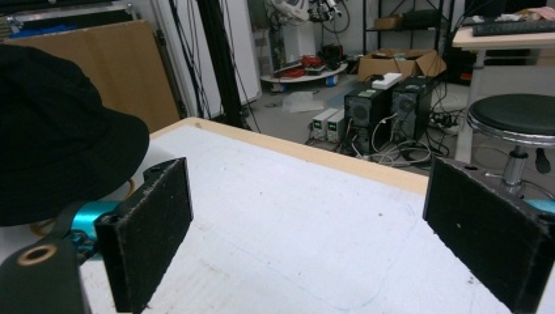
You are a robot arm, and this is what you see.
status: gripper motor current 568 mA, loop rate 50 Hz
Q1. How far are point (467, 281) and the hat at (51, 131) from each other, in centimetres? Digits only.
A1. 48.0

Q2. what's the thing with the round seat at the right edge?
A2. a black stool

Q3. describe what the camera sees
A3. Two black gripper fingers over a white tabletop with a black bucket hat on the left, and a cluttered workspace behind with cables, electronics, a cardboard box and a stool.

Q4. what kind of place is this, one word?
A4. Lab

Q5. Quick check: how far is point (439, 111) from point (405, 83), in centimetres? Digits only.
A5. 59.4

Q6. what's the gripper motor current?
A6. The gripper motor current is 568 mA.

